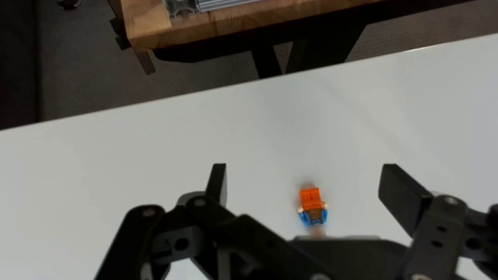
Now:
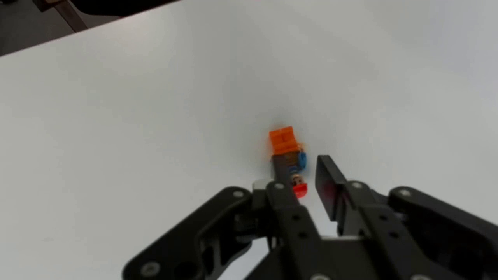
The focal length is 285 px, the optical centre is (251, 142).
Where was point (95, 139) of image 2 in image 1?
[176, 184]
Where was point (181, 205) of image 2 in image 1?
hidden
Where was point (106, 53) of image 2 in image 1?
[190, 114]
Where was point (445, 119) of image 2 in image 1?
hidden
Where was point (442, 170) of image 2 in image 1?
hidden
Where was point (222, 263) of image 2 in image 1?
on the gripper
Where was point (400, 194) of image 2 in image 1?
on the gripper
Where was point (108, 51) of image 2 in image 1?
[192, 113]
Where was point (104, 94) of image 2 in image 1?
[186, 148]
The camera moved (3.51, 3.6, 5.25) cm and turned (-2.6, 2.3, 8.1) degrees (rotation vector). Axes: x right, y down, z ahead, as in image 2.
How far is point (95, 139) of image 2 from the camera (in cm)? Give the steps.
Match in image 1: (176, 184)
Lens distortion: small
Corrected for the turn = (176, 184) rotated by (2.6, -2.3, -8.1) degrees = (170, 182)
Parallax in x = 170 - 95 = 75 px
Pixels from centre = 170 - 251 = -81 px
Depth = (focal length · move right - pixels from centre · move ahead) / parallax = (285 · 3.51 - (-81) · 5.25) / 75 = (1000.35 - (-425.25)) / 75 = 1425.6 / 75 = 19.0 cm
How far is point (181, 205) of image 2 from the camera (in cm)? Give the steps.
Match in image 1: hidden, so can't triangulate
Estimated depth ≈ 17.9 cm
